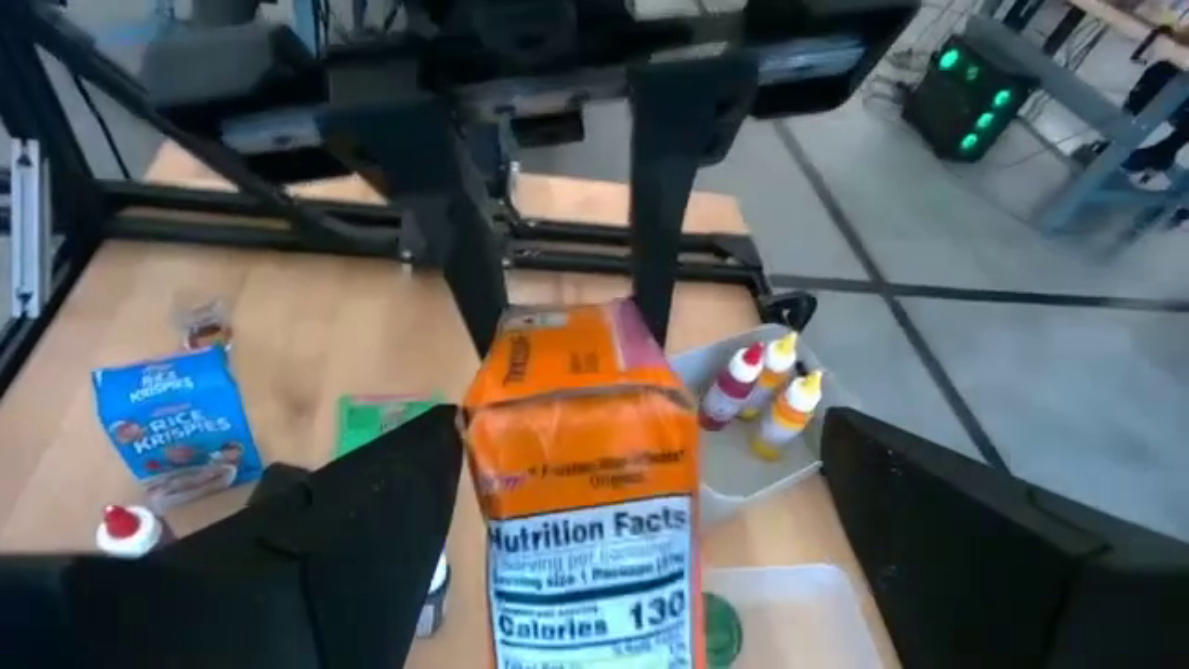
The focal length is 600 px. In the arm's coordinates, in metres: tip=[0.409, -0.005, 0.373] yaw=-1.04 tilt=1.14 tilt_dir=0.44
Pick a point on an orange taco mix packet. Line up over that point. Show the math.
Orange taco mix packet: pixel (580, 402)
Where the gripper would land: (650, 432)
Gap right in the image ≈ -0.014 m
Gap up in the image ≈ -0.002 m
Image right, in the arm's axes = (cos(yaw), sin(yaw)) = (cos(-1.04), sin(-1.04)) = (0.506, -0.862)
Image up, in the arm's axes = (-sin(yaw), cos(yaw)) = (0.862, 0.506)
Move = gap right × image right + gap up × image up = -0.014 × (0.506, -0.862) + (-0.002) × (0.862, 0.506) = (-0.009, 0.011) m
Target = tip + move = (0.409, -0.005) + (-0.009, 0.011) = (0.400, 0.006) m
Distance to move = √((-0.009)² + 0.011²) = 0.014 m
Lined up before the move (within 0.02 m)? 0.014 < 0.02, so yes
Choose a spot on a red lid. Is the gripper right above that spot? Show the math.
Red lid: pixel (121, 521)
Where the gripper would land: (650, 432)
Gap right in the image ≈ -0.228 m
Gap up in the image ≈ 0.094 m (measured parallel to the ground, though from here the point appears below the landing spot)
Image right, in the arm's axes = (cos(yaw), sin(yaw)) = (cos(-1.04), sin(-1.04)) = (0.506, -0.862)
Image up, in the arm's axes = (-sin(yaw), cos(yaw)) = (0.862, 0.506)
Move = gap right × image right + gap up × image up = -0.228 × (0.506, -0.862) + 0.094 × (0.862, 0.506) = (-0.034, 0.244) m
Target = tip + move = (0.409, -0.005) + (-0.034, 0.244) = (0.375, 0.239) m
Distance to move = √((-0.034)² + 0.244²) = 0.246 m
Lined up (within 0.02 m)? 0.246 ≥ 0.02, so no
